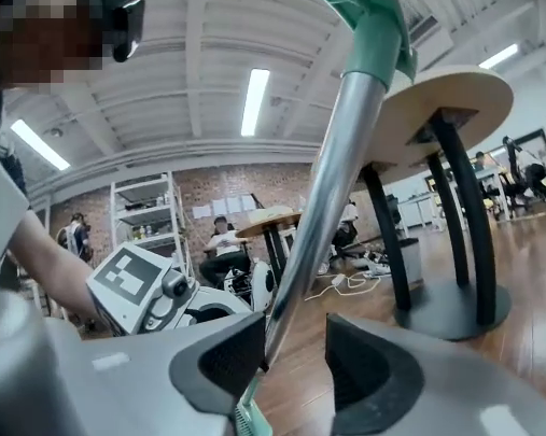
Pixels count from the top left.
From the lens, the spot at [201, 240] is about 2.68 m away.
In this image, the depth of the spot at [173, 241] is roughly 2.47 m.
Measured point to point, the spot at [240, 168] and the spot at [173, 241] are 1.81 m apart.
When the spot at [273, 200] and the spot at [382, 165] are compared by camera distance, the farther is the spot at [273, 200].
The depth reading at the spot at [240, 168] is 3.22 m.
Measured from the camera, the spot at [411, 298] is 0.60 m away.
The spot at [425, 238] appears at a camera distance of 1.87 m.
